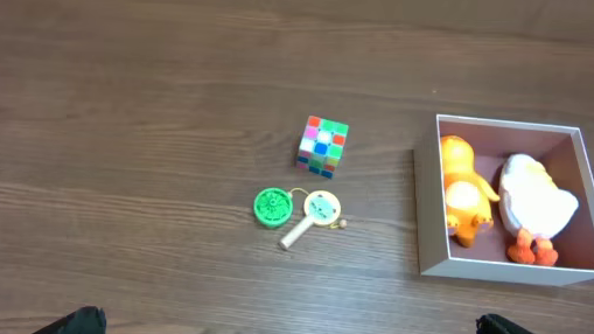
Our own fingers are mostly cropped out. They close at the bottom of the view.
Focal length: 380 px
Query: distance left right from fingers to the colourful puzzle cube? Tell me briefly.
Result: 45 mm right, more or less.
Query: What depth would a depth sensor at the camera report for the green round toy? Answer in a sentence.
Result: The depth is 506 mm.
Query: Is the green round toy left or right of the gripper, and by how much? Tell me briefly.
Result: Best guess: 26 mm left.
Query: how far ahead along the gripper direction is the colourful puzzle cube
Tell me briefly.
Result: Approx. 423 mm.
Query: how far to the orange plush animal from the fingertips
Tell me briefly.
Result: 435 mm.
